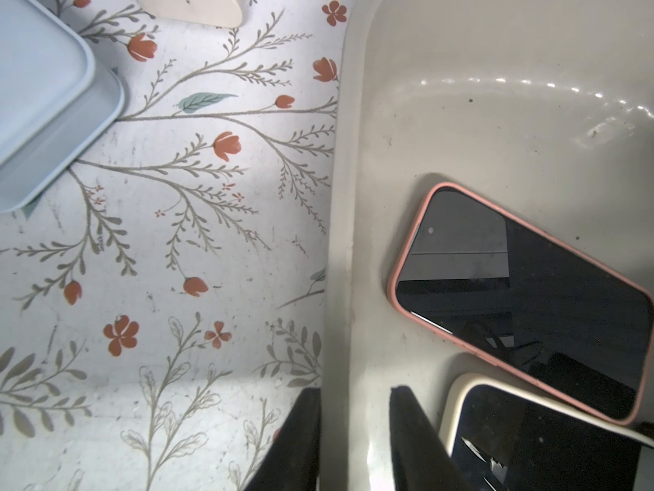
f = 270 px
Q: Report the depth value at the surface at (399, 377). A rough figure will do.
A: approximately 14 cm
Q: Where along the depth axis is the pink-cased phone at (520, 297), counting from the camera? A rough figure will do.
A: approximately 13 cm
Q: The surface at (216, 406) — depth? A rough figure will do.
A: approximately 14 cm
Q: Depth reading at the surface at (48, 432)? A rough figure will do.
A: approximately 14 cm
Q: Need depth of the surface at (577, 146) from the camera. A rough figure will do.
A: approximately 15 cm
